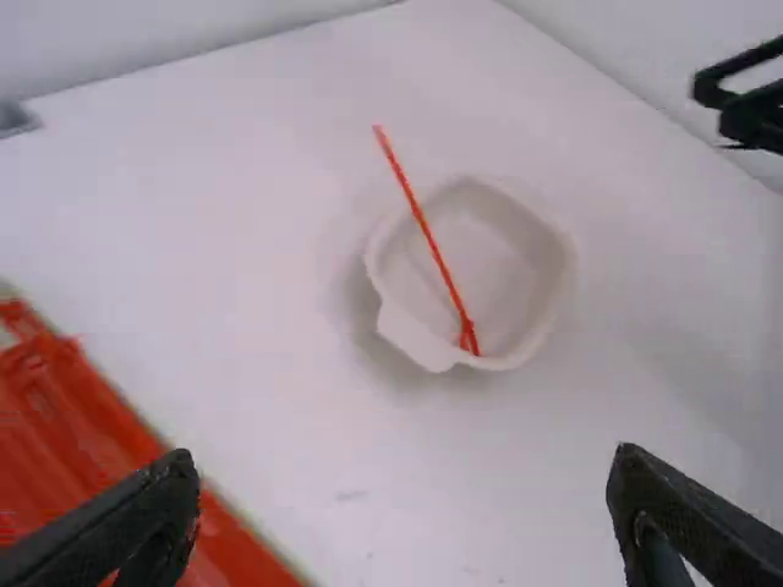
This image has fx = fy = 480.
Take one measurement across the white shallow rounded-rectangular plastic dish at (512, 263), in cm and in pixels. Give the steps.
Physical size ≈ 15.0 cm
Edge pixels: (389, 218), (543, 340)
Apparent size = √((543 − 389)² + (340 − 218)²) = 196 px
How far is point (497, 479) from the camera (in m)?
0.318
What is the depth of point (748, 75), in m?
0.686
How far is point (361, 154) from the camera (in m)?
0.463
